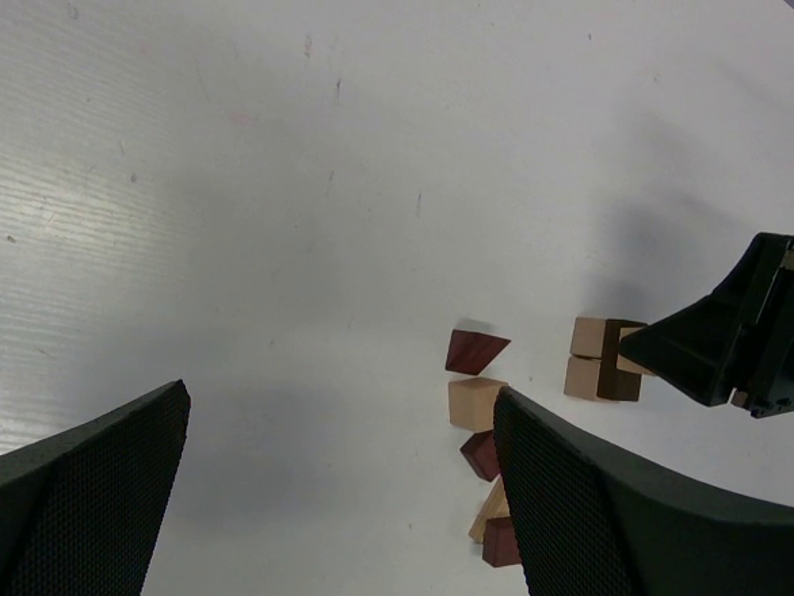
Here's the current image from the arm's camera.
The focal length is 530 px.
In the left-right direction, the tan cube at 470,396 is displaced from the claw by 3.1 inches right.
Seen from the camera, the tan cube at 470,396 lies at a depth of 13.8 inches.
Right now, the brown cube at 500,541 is 10.8 inches from the gripper tips.
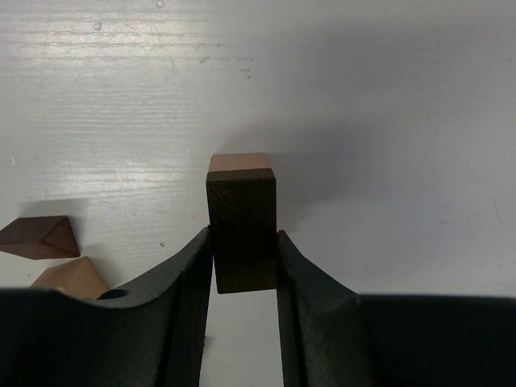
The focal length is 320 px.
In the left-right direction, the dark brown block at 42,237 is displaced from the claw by 4.2 inches left.
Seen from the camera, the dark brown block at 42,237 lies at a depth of 6.4 inches.
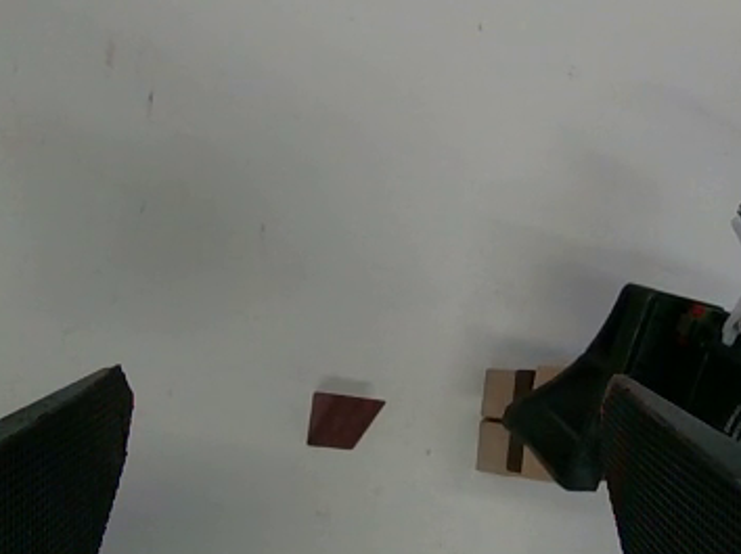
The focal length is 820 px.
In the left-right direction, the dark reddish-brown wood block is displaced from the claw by 0.9 inches left.
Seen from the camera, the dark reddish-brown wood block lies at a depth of 17.5 inches.
